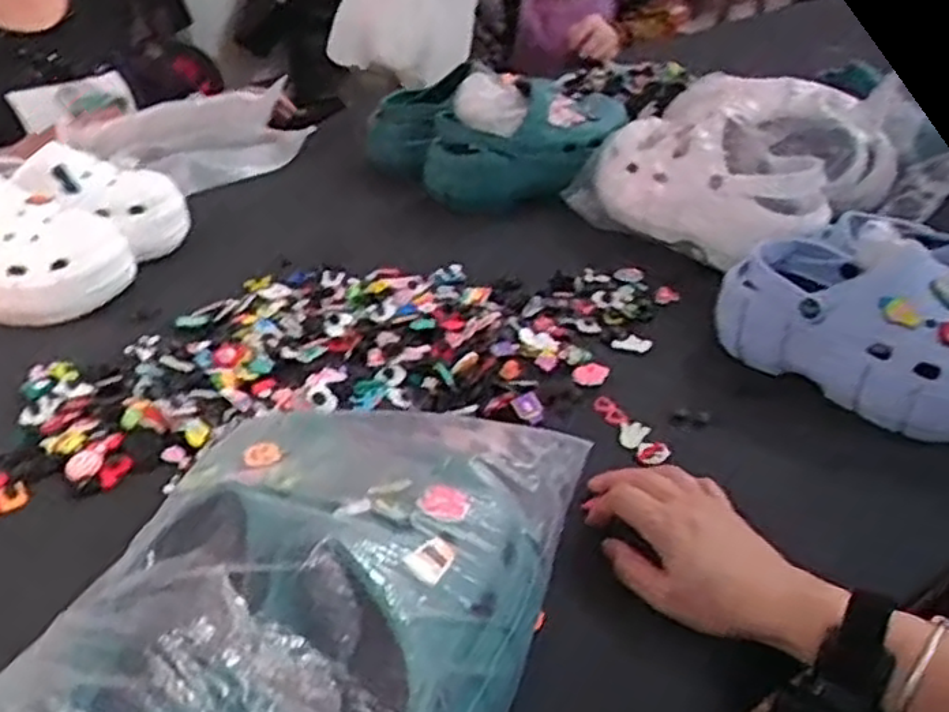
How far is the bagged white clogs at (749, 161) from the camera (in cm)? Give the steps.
Opposite edges: (579, 215), (860, 100)
Real size ~ 33.5 cm
Apparent size = sqrt((860 - 579)**2 + (215 - 100)**2) = 304 px
Focal length ~ 860 px
Distance from the camera = focal length * real size / apparent size = 860 * 33.5 / 304 = 94.8 cm
